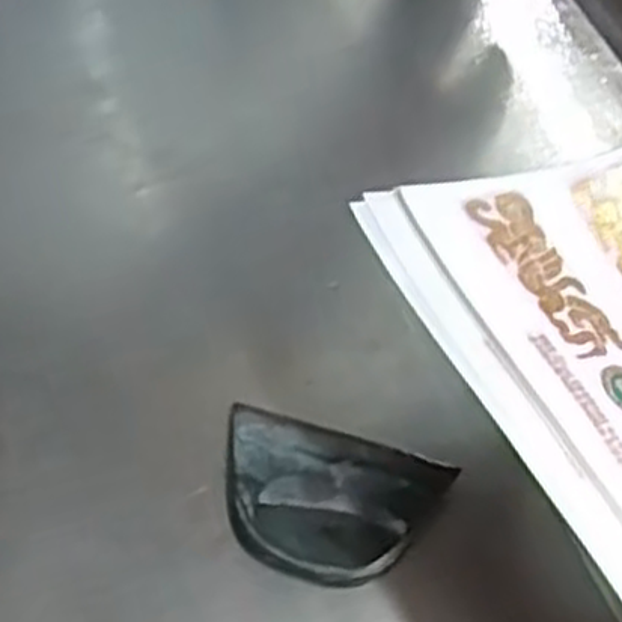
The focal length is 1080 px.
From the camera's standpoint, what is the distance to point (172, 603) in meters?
0.352

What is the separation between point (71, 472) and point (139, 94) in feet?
0.704

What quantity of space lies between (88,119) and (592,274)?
0.244 metres

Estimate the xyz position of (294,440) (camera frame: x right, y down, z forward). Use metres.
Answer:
(-0.006, 0.048, 0.395)

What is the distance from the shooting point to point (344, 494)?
1.246 feet

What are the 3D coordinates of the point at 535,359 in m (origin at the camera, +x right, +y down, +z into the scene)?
(0.070, 0.015, 0.340)

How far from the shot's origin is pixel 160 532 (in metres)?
0.367

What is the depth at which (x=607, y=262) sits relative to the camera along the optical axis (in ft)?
1.292

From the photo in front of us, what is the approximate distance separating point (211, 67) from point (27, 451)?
0.237 metres

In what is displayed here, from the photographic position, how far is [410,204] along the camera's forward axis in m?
0.370

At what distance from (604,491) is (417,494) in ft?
0.292

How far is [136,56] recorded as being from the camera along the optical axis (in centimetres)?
53.5

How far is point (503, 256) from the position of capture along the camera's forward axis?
37.2cm

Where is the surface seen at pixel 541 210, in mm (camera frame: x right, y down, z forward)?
(82, -36, 393)

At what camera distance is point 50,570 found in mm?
351

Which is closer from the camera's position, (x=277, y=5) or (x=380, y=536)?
(x=380, y=536)

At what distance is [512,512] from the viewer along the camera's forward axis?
0.583 m

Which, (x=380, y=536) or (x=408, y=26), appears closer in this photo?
(x=380, y=536)

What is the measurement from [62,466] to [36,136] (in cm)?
19.4

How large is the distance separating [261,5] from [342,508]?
0.303 m
